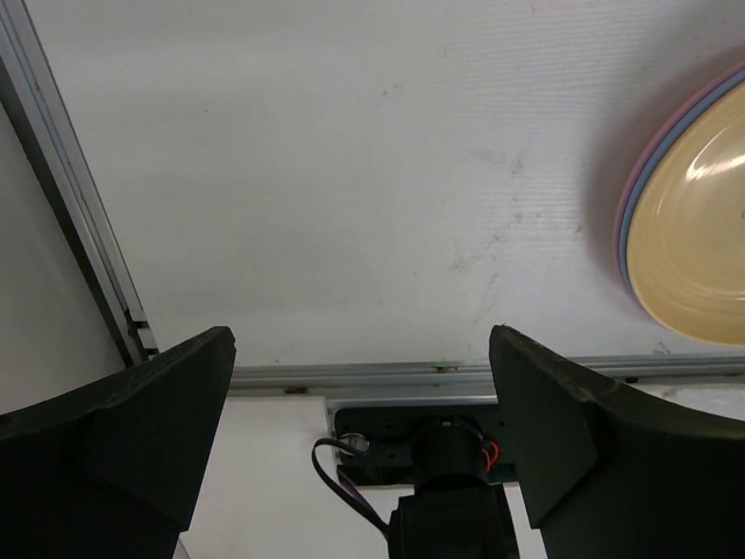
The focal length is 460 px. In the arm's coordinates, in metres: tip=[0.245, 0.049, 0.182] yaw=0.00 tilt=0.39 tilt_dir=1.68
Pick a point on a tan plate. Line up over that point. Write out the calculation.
Tan plate: at (687, 235)
Where the gripper would land: (377, 185)
Error right in the image ≈ 0.196 m
Error up in the image ≈ -0.023 m
Image right, in the arm's axes = (cos(yaw), sin(yaw)) = (cos(0.00), sin(0.00)) = (1.000, 0.000)
Image up, in the arm's axes = (-sin(yaw), cos(yaw)) = (0.000, 1.000)
Move = error right × image right + error up × image up = 0.196 × (1.000, 0.000) + (-0.023) × (0.000, 1.000) = (0.196, -0.023) m
Target = tip + move = (0.245, 0.049) + (0.196, -0.023) = (0.441, 0.026) m
Distance to move = √(0.196² + (-0.023)²) = 0.197 m
Lined up before moving (within 0.02 m)? 0.197 ≥ 0.02, so no
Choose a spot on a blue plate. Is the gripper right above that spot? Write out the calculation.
Blue plate: at (647, 175)
Where the gripper would land: (377, 185)
Error right in the image ≈ 0.154 m
Error up in the image ≈ 0.018 m
Image right, in the arm's axes = (cos(yaw), sin(yaw)) = (cos(0.00), sin(0.00)) = (1.000, 0.000)
Image up, in the arm's axes = (-sin(yaw), cos(yaw)) = (0.000, 1.000)
Move = error right × image right + error up × image up = 0.154 × (1.000, 0.000) + 0.018 × (0.000, 1.000) = (0.154, 0.018) m
Target = tip + move = (0.245, 0.049) + (0.154, 0.018) = (0.399, 0.067) m
Distance to move = √(0.154² + 0.018²) = 0.155 m
Lined up (within 0.02 m)? 0.155 ≥ 0.02, so no
